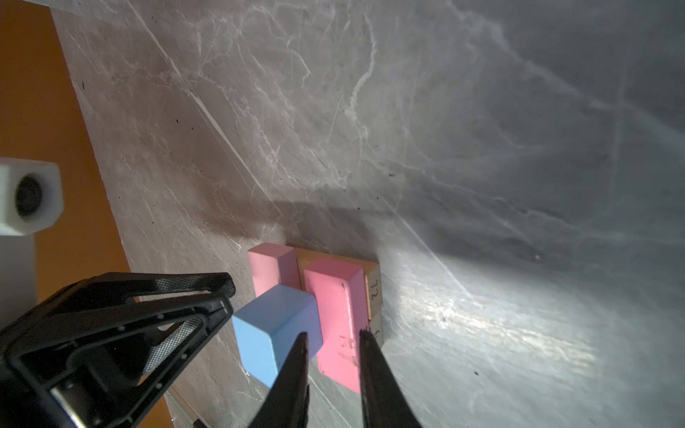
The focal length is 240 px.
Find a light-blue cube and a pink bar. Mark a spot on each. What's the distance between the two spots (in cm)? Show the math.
Light-blue cube: pixel (282, 314), depth ≈ 11.2 cm
Pink bar: pixel (334, 280), depth ≈ 11.3 cm
Gap in the image plane ≈ 2.8 cm
Depth gap = 11.3 - 11.2 = 0.1 cm
Total distance = √(gap in the image plane² + depth gap²) = √(2.8² + 0.1²) = 2.8 cm
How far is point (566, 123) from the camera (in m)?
0.08
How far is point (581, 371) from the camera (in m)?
0.09
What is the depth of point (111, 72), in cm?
29.8
